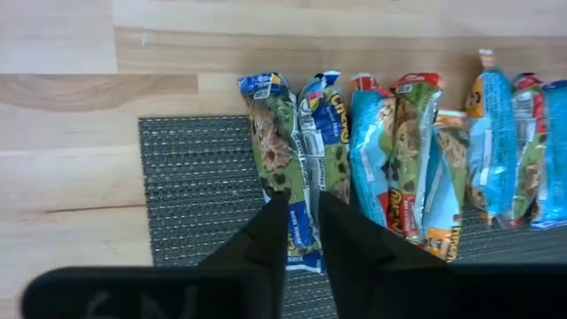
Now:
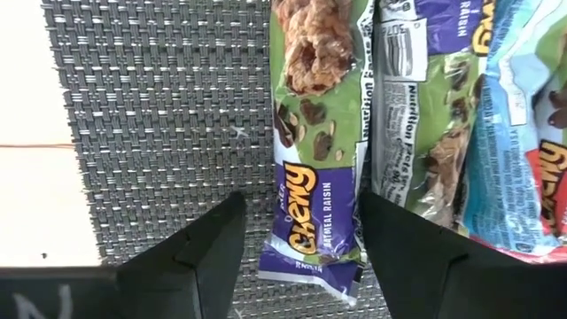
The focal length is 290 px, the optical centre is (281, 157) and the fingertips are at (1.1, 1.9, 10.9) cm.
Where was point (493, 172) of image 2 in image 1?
[364, 203]
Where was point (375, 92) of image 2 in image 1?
[306, 163]
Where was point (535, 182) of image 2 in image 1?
[382, 210]
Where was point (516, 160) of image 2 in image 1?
[372, 199]
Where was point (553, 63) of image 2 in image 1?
[388, 150]
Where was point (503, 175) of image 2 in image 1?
[368, 205]
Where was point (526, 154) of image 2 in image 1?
[378, 196]
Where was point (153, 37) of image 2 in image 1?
[190, 149]
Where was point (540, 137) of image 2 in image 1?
[390, 186]
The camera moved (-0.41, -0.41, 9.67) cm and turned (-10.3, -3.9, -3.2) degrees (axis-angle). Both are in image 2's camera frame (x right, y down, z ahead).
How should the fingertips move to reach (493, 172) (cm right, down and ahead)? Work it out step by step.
Same point in image 1: (364, 203)
Lens distortion: small
Without the rotation = (364, 203) rotated by (10.3, 3.9, 3.2) degrees = (383, 156)
Disparity in x = 383 − 493 = -110 px
Pixels from centre = 383 − 281 = 102 px
Depth = (focal length × move right − pixels from centre × move ahead) ÷ disparity = (290 × (-0.41) − 102 × 9.67) ÷ (-110) = (-118.9 − 986.34) ÷ (-110) = -1105.24 ÷ (-110) = 10.0 cm
Right of the camera = (x − centre x) × depth ÷ focal length = (493 − 281) × 10.0 ÷ 290 = 7.3 cm
Down from the camera = (y − centre y) × depth ÷ focal length = (172 − 157) × 10.0 ÷ 290 = 0.5 cm
Offset = (right, down, depth) − fingertips = (7.3, 0.5, 10.0) − (1.1, 1.9, 10.9) = (6.2, -1.4, -0.9) cm
Would the fingertips close on that exact spot? no
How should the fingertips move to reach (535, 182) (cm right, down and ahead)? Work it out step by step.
Same point in image 1: (382, 210)
Lens distortion: small
Without the rotation = (382, 210) rotated by (10.3, 3.9, 3.2) degrees = (401, 164)
Disparity in x = 401 − 535 = -134 px
Pixels from centre = 401 − 281 = 120 px
Depth = (focal length × move right − pixels from centre × move ahead) ÷ disparity = (290 × (-0.41) − 120 × 9.67) ÷ (-134) = (-118.9 − 1160.4) ÷ (-134) = -1279.3 ÷ (-134) = 9.5 cm
Right of the camera ≈ 8.5 cm
Down from the camera ≈ 0.9 cm
Offset = (right, down, depth) − fingertips = (8.5, 0.9, 9.5) − (1.1, 1.9, 10.9) = (7.4, -1.0, -1.4) cm
Would the fingertips close on that exact spot? no
